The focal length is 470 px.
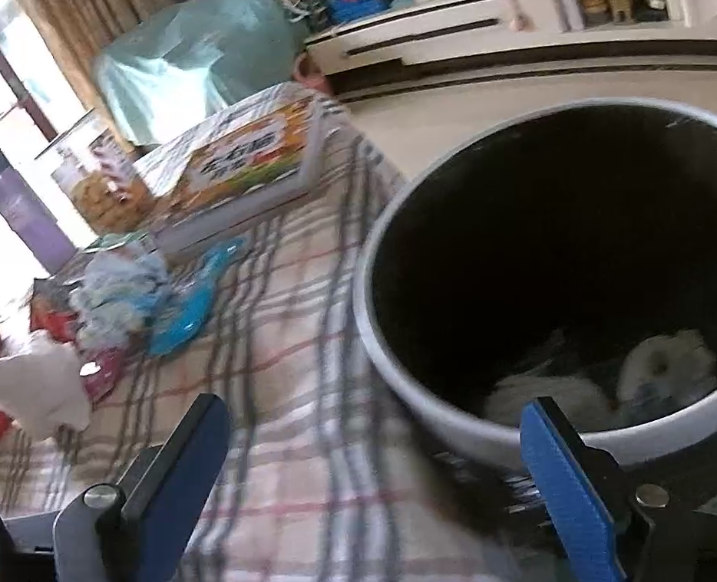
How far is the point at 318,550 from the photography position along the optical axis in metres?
0.156

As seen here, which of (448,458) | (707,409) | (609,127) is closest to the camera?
(707,409)

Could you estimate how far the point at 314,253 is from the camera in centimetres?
28.7

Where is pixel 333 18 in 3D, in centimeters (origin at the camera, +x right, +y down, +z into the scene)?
(-11.7, -120.8, 184.4)

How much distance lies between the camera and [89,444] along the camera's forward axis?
269mm

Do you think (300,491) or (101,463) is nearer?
(300,491)

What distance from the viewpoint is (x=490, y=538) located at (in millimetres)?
146

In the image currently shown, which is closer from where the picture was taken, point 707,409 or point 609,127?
point 707,409

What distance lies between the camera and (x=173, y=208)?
413mm

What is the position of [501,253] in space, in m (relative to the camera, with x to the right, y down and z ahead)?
(0.084, -0.022, 0.270)

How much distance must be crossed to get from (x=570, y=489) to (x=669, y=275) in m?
0.212

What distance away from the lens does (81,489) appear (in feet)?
0.801

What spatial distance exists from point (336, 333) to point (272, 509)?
0.084 m

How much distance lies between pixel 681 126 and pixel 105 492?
27.4 centimetres

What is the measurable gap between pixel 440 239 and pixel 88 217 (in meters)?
0.456

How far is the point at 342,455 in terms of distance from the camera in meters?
0.176

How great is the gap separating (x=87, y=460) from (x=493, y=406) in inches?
9.95

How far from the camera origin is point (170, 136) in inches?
82.99

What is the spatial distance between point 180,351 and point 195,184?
0.215 metres

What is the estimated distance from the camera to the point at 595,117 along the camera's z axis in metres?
0.228

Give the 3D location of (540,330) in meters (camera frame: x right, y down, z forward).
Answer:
(0.117, 0.026, 0.287)

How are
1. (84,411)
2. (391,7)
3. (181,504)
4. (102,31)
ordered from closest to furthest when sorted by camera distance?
1. (181,504)
2. (84,411)
3. (391,7)
4. (102,31)
